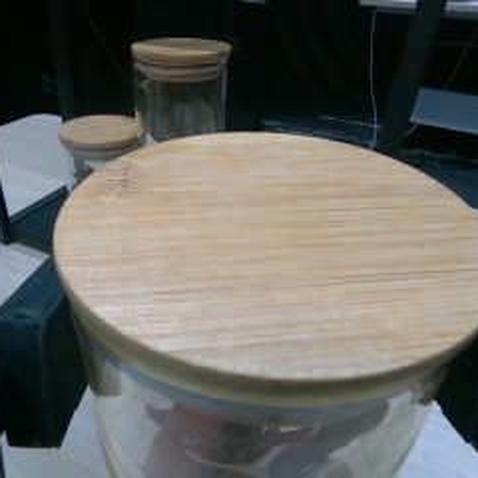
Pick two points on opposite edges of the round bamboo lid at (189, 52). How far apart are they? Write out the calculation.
True size: about 6.2 cm
Endpoints: (132, 52), (230, 52)
Size in the image = 230 - 132 = 98 px
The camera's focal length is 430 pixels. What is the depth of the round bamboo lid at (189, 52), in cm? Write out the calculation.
Distance = focal length * true size / size in the image = 430 * 6.2 / 98 = 27.2 cm
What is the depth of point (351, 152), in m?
0.10
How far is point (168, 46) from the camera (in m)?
0.28
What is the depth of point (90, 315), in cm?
5.8
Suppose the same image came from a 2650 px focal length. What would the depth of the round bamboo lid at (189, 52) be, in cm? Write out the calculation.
Distance = focal length * true size / size in the image = 2650 * 6.2 / 98 = 167.7 cm
